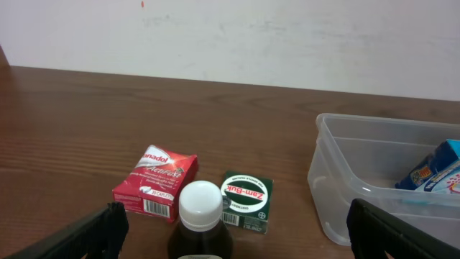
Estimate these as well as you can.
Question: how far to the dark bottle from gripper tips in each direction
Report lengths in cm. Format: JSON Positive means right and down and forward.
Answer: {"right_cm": -2.2, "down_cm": 7.0, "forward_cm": 4.3}

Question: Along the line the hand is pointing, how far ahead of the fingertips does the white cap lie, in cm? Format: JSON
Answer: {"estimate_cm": 5.1}

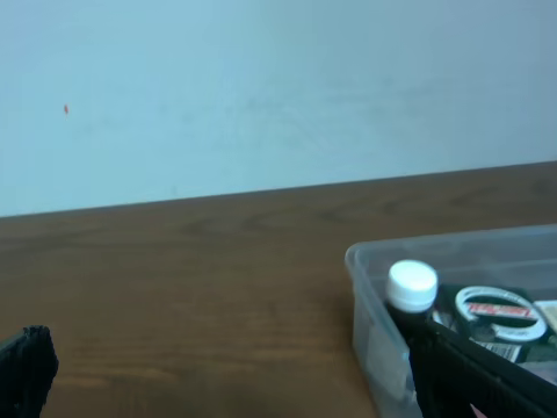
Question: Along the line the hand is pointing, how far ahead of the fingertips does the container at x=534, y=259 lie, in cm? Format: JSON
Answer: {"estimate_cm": 19.9}

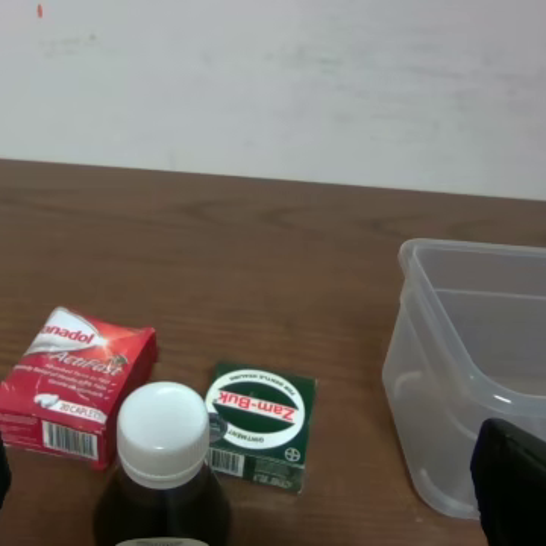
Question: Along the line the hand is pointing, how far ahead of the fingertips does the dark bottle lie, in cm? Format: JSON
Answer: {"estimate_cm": 4.2}

